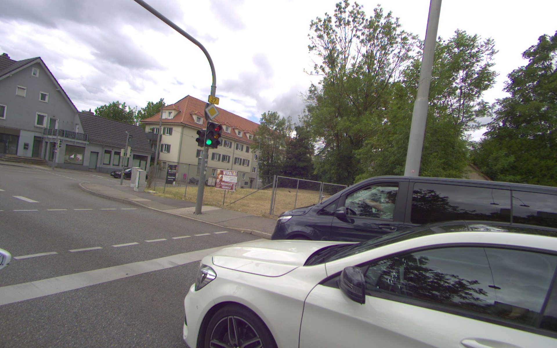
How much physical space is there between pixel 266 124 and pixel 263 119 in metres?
1.19

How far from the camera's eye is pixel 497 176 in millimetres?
19730

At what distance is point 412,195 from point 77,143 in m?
40.3

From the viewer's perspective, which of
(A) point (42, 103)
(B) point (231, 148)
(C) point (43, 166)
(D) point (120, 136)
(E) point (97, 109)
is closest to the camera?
(C) point (43, 166)

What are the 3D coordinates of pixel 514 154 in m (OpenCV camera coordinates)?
(15.91, -1.80, 19.43)

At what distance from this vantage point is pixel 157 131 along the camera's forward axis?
50280mm

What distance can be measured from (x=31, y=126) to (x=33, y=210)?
3526cm

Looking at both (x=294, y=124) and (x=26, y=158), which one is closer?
(x=26, y=158)

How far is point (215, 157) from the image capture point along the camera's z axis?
5491 centimetres

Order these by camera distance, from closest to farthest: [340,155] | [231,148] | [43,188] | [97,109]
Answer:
[43,188] < [340,155] < [97,109] < [231,148]

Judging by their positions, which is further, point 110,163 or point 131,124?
point 131,124

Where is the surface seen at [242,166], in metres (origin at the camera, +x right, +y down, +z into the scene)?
(-8.20, -3.31, 62.25)

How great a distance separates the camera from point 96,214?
8.32 meters

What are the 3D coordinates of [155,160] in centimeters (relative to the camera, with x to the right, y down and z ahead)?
(-1887, -316, 4349)

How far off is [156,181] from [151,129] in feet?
124

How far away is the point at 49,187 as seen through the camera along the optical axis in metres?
13.8

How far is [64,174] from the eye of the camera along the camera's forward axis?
28.0 metres

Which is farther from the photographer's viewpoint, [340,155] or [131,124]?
[131,124]

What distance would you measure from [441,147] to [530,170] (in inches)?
509

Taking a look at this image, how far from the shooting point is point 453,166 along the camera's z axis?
35.4 ft

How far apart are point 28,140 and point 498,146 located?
47.2 metres

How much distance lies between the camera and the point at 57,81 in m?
35.0

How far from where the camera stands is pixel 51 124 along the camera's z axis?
3578 centimetres
